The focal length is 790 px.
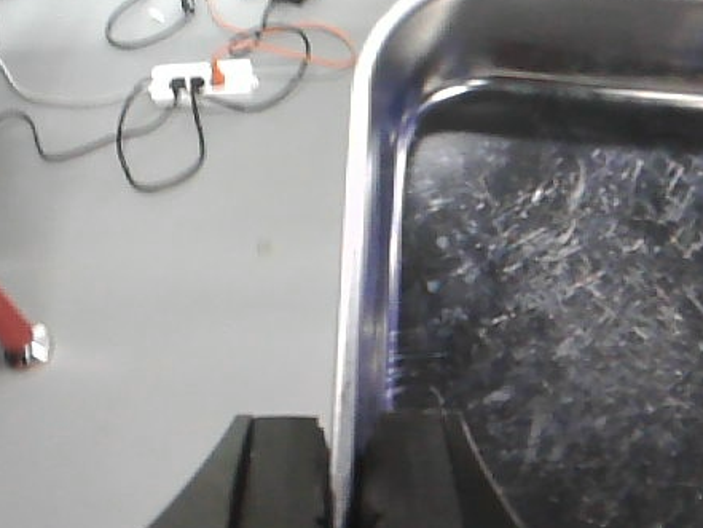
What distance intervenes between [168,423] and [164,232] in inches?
14.92

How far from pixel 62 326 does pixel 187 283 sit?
24.3 centimetres

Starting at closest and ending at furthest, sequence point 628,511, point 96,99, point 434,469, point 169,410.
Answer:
point 434,469 < point 628,511 < point 169,410 < point 96,99

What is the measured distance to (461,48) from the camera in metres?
0.223

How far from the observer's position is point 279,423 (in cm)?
11.0

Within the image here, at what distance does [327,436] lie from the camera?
12.9 centimetres

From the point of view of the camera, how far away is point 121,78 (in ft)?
5.731

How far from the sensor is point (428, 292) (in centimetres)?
21.6

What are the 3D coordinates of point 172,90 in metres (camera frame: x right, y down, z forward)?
(-0.398, -0.388, 1.737)

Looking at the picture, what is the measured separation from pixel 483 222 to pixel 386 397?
2.31 inches

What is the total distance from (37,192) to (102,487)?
0.661 metres

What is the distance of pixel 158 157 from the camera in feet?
5.170

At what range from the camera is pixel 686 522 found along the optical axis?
198 millimetres

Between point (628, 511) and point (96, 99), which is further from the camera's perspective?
point (96, 99)

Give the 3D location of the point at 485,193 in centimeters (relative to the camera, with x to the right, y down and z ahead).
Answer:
(3.8, -2.0, 22.4)

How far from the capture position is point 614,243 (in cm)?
22.4

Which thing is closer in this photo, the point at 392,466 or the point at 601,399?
the point at 392,466

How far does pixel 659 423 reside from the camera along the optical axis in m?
0.207

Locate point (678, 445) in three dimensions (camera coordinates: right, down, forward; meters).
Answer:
(0.083, 0.046, 0.205)

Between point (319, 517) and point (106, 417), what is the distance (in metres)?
1.264

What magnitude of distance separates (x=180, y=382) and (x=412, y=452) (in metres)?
1.234

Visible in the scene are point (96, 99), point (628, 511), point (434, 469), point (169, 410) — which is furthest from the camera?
point (96, 99)

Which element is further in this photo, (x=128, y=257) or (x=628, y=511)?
(x=128, y=257)
